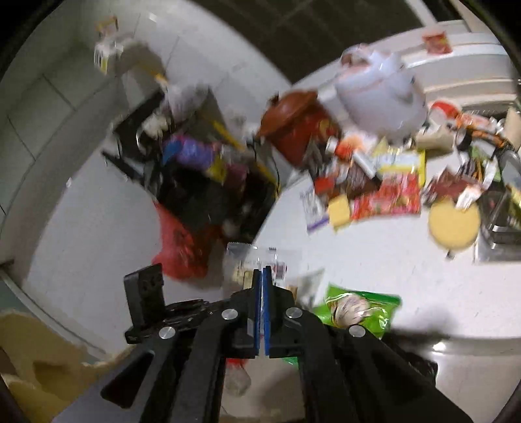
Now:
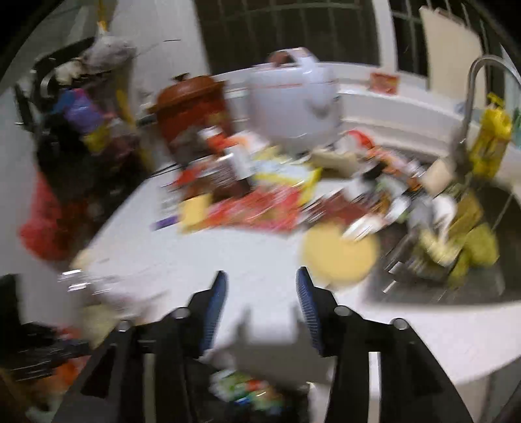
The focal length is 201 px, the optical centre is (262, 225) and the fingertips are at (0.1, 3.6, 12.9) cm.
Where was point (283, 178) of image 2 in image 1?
[400, 167]
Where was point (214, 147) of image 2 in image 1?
[338, 156]
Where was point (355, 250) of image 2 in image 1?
[465, 217]
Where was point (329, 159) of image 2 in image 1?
[428, 142]
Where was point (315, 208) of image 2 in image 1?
[431, 189]
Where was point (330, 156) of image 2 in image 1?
[429, 139]
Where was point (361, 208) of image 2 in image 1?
[464, 179]
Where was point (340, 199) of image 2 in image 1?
[448, 176]
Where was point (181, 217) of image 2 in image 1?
[328, 218]
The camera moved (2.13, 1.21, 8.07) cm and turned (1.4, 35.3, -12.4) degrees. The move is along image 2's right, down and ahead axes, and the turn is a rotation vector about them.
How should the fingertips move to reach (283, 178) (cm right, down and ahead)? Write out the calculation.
In image 1: (400, 167)
Lens distortion: too large to triangulate
Estimated depth ≈ 30.4 cm
Right of the camera ≈ 3.2 cm
Down from the camera ≈ -7.3 cm
From the fingertips = (right, down, depth) - fingertips = (3.2, -7.3, 30.4) - (0.1, 3.6, 12.9) = (3.1, -10.9, 17.5) cm
Between the fingers? no
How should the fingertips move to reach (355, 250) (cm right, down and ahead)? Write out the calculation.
In image 1: (465, 217)
Lens distortion: too large to triangulate
Estimated depth ≈ 20.5 cm
Right of the camera ≈ 10.4 cm
Down from the camera ≈ 2.7 cm
From the fingertips = (right, down, depth) - fingertips = (10.4, 2.7, 20.5) - (0.1, 3.6, 12.9) = (10.3, -0.9, 7.6) cm
Between the fingers? no
